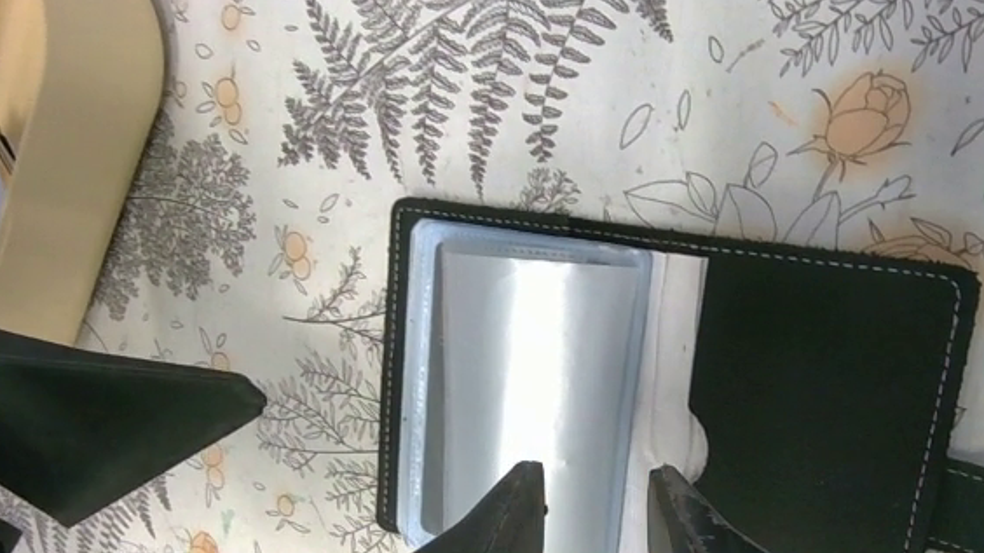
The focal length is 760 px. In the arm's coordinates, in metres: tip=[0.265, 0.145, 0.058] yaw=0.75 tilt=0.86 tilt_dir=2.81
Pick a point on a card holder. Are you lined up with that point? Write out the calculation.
Card holder: pixel (615, 353)
Where the gripper would land if lowered straight down: (685, 437)
Error right in the picture ≈ -0.019 m
Error up in the picture ≈ 0.021 m
Picture right, in the arm's axes = (cos(yaw), sin(yaw)) = (cos(0.75), sin(0.75)) = (0.732, 0.682)
Picture up, in the arm's axes = (-sin(yaw), cos(yaw)) = (-0.682, 0.732)
Move = error right × picture right + error up × picture up = -0.019 × (0.732, 0.682) + 0.021 × (-0.682, 0.732) = (-0.028, 0.002) m
Target = tip + move = (0.265, 0.145) + (-0.028, 0.002) = (0.237, 0.147) m
Distance to move = √((-0.028)² + 0.002²) = 0.028 m
Lined up (within 0.02 m)? 0.028 ≥ 0.02, so no
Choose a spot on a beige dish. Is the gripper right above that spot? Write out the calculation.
Beige dish: pixel (18, 40)
Where the gripper would land if lowered straight down: (685, 437)
Error right in the picture ≈ -0.282 m
Error up in the picture ≈ 0.136 m
Picture right, in the arm's axes = (cos(yaw), sin(yaw)) = (cos(0.75), sin(0.75)) = (0.732, 0.682)
Picture up, in the arm's axes = (-sin(yaw), cos(yaw)) = (-0.682, 0.732)
Move = error right × picture right + error up × picture up = -0.282 × (0.732, 0.682) + 0.136 × (-0.682, 0.732) = (-0.299, -0.093) m
Target = tip + move = (0.265, 0.145) + (-0.299, -0.093) = (-0.034, 0.052) m
Distance to move = √((-0.299)² + (-0.093)²) = 0.313 m
Lined up (within 0.02 m)? 0.313 ≥ 0.02, so no
